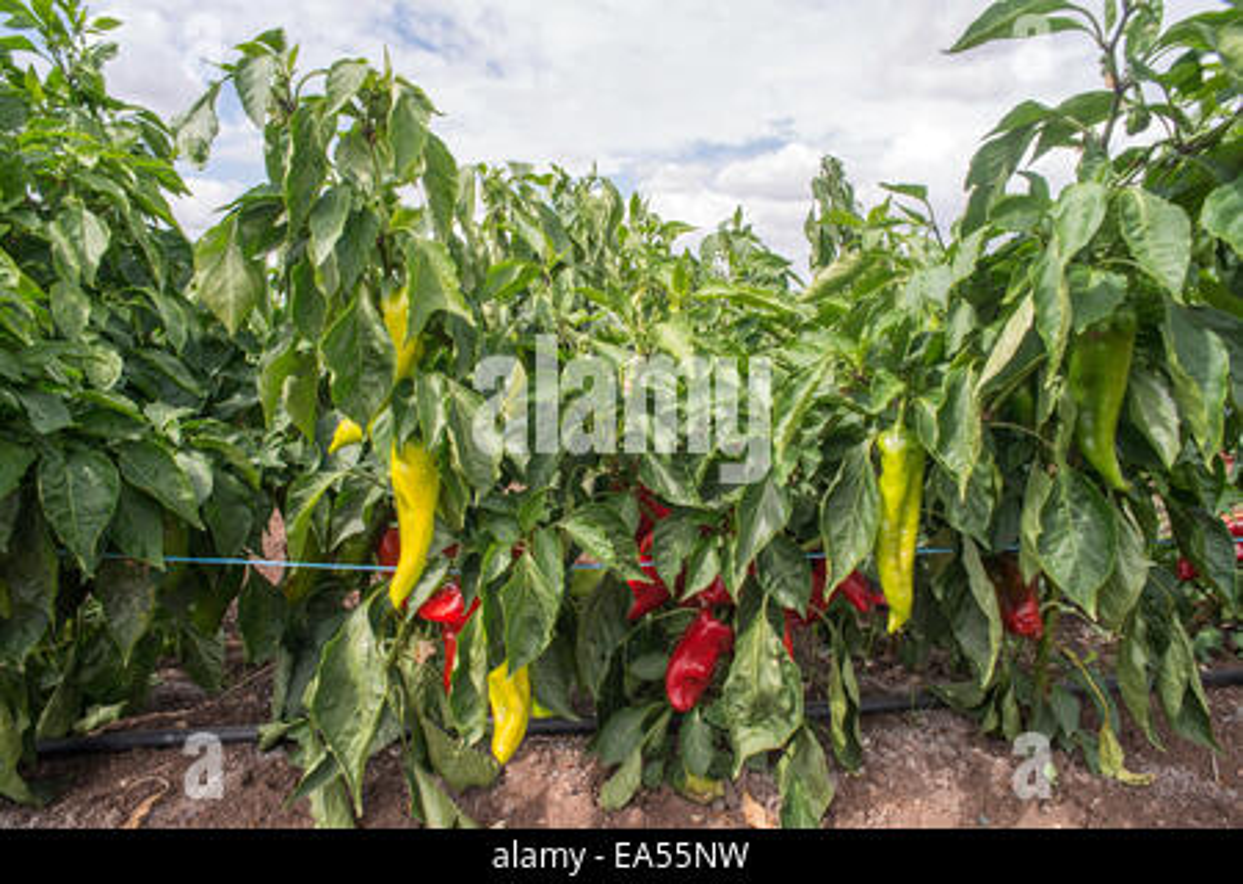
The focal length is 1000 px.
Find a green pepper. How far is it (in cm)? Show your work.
Position in the image: (899, 520)
Edges: (896, 631), (901, 424)
Apparent span = sqrt((901 - 896)^2 + (631 - 424)^2) = 207 px
True span ≈ 16.8 cm
Distance = focal length * true span / apparent span = 1000 * 16.8 / 207 = 81.2 cm
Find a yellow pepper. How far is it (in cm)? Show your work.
Position in the image: (412, 515)
Edges: (399, 609), (415, 443)
Apparent span = sqrt((415 - 399)^2 + (609 - 443)^2) = 167 px
True span ≈ 13.8 cm
Distance = focal length * true span / apparent span = 1000 * 13.8 / 167 = 82.6 cm
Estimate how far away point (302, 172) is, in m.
0.727
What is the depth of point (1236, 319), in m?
0.739
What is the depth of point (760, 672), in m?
0.878
